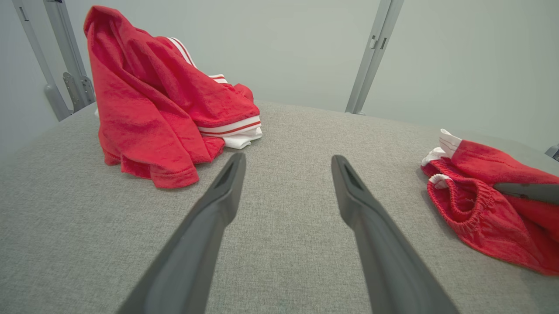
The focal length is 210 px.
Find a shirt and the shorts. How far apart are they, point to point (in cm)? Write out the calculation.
Shirt: at (149, 108), depth ≈ 22.1 cm
Shorts: at (481, 218), depth ≈ 20.7 cm
Gap across the image ≈ 35.8 cm
Depth gap = 22.1 − 20.7 = 1.4 cm
Total distance = √(gap across the image² + depth gap²) = √(35.8² + 1.4²) = 35.8 cm
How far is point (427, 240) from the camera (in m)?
0.21
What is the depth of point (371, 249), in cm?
6.5
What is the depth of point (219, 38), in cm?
64.7
